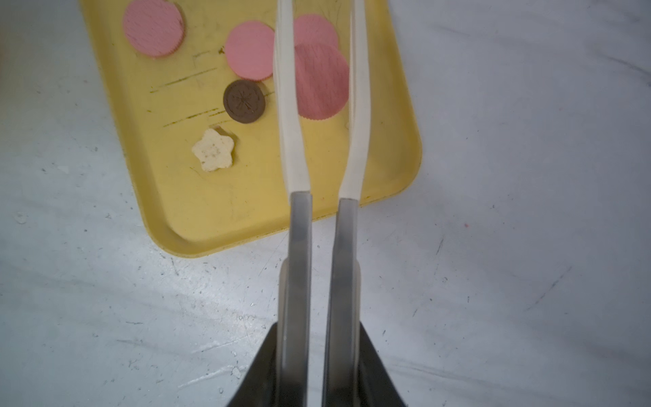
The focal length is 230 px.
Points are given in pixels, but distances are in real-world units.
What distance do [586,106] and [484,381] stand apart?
9.90 inches

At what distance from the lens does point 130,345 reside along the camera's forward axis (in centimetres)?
18.0

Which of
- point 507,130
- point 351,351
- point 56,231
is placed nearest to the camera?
point 351,351

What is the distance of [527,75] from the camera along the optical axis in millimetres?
204

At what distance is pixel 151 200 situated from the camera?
175mm

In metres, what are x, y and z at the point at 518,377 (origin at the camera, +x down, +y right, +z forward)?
(0.148, 0.185, 0.207)

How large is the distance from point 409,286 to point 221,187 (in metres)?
0.175

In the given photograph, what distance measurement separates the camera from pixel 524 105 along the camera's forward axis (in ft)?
0.671

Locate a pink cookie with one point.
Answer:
[322, 81]

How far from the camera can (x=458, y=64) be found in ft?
0.651

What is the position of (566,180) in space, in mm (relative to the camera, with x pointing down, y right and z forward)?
(-20, 229, 209)

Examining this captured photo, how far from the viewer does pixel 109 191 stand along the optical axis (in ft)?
0.582

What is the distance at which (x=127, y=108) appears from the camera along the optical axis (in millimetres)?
173

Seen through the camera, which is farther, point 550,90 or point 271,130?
point 550,90

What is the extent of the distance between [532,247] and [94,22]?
39.8cm

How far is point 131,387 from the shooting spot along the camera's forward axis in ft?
0.592

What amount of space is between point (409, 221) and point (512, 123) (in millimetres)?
126

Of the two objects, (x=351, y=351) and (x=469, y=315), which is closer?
(x=351, y=351)
